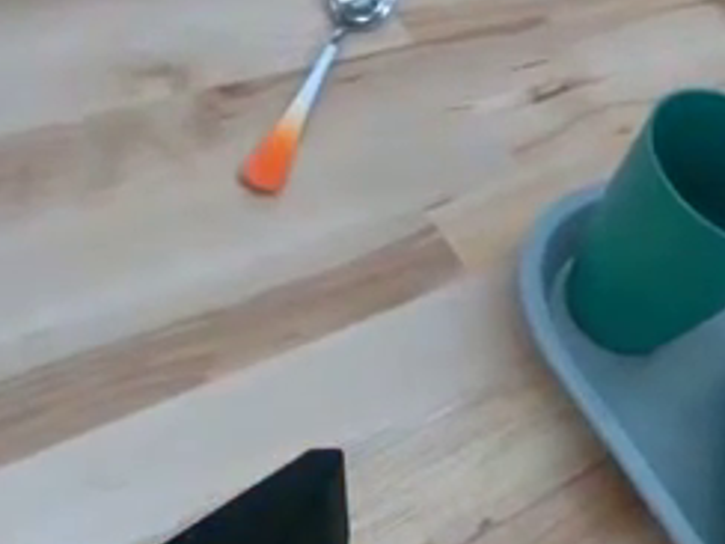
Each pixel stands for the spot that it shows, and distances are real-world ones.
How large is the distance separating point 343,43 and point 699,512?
0.917ft

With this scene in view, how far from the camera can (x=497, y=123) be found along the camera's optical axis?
48.6 cm

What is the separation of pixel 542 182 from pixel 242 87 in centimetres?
14.9

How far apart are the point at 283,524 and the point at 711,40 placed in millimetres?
568

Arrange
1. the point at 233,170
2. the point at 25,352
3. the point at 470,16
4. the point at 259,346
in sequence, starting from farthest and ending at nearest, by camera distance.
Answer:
the point at 470,16, the point at 233,170, the point at 259,346, the point at 25,352

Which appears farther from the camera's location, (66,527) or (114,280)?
(114,280)

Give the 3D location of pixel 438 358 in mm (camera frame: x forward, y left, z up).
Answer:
(398, -32, -36)

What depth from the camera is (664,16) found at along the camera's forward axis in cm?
57.8

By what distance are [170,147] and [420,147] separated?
0.115 metres

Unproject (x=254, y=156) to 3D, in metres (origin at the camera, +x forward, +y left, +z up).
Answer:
(0.429, 0.046, 0.050)

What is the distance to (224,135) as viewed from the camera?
0.435m

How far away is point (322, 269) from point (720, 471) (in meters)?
0.191

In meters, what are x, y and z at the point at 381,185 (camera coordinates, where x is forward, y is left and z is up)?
(0.442, -0.010, 0.039)

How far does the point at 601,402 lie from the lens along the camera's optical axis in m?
0.379

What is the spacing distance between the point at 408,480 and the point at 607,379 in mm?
106

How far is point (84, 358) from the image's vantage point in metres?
0.359

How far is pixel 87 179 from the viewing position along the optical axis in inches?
15.89

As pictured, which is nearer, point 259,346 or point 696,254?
point 696,254

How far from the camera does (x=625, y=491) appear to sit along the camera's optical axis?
384mm

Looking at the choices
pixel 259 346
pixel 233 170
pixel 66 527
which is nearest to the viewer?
pixel 66 527

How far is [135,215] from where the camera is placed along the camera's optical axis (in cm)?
40.0

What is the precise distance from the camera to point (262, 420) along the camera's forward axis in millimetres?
362

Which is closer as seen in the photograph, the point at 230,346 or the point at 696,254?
the point at 696,254
